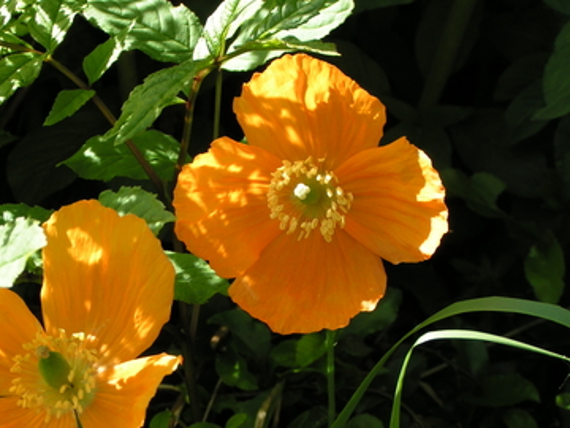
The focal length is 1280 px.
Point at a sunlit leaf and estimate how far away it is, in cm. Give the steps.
Pixel: (152, 100)
Opposite edges: (105, 140), (200, 61)
Size in the image = √((200 − 105)² + (140 − 61)²) = 124 px
Physical size ≈ 2.6 cm
Distance from the camera = focal length × physical size / size in the image = 1280 × 2.6 / 124 = 26.8 cm
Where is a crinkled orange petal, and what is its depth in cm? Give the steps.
Pixel: (105, 279)
Opposite edges: (67, 206), (143, 349)
Size in the image = √((143 − 67)² + (349 − 206)²) = 162 px
Physical size ≈ 3.6 cm
Distance from the camera = focal length × physical size / size in the image = 1280 × 3.6 / 162 = 28.4 cm
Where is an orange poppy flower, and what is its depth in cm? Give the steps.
Pixel: (307, 200)
Opposite edges: (307, 57), (311, 330)
Size in the image = √((311 − 307)² + (330 − 57)²) = 273 px
Physical size ≈ 6.7 cm
Distance from the camera = focal length × physical size / size in the image = 1280 × 6.7 / 273 = 31.4 cm
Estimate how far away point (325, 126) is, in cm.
31.4
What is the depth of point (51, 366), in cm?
28.8
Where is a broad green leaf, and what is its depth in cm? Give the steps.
Pixel: (124, 159)
Opposite edges: (64, 162), (178, 152)
Size in the image = √((178 − 64)² + (162 − 152)²) = 114 px
Physical size ≈ 2.9 cm
Distance from the camera = focal length × physical size / size in the image = 1280 × 2.9 / 114 = 32.6 cm
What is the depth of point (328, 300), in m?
0.315
